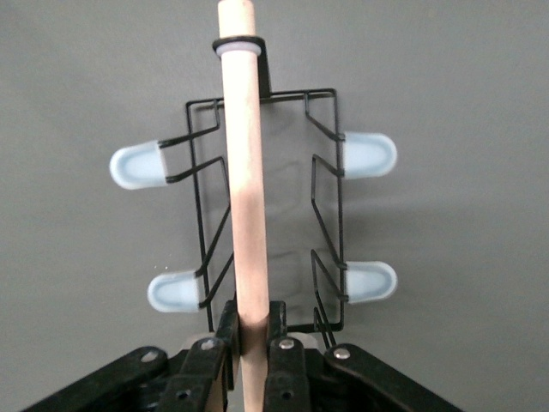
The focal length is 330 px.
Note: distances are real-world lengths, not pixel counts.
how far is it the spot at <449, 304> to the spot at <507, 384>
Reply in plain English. Between the spot at <449, 304> and the spot at <507, 384>, the distance is 4.3 in.
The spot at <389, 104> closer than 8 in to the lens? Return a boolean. False
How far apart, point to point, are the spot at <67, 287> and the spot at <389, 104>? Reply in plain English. The vector from the spot at <67, 287> to the spot at <389, 104> has a length of 14.0 in.
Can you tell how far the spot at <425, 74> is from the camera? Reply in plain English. By my estimate, the spot at <425, 74> is 11.2 in from the camera.
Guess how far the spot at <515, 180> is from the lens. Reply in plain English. Seen from the camera, the spot at <515, 180> lies at a depth of 11.7 in.
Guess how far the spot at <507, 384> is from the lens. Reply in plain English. Along the camera's viewing axis, the spot at <507, 384> is 13.2 in out.
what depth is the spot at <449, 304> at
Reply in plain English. The spot at <449, 304> appears at a camera distance of 12.7 in.
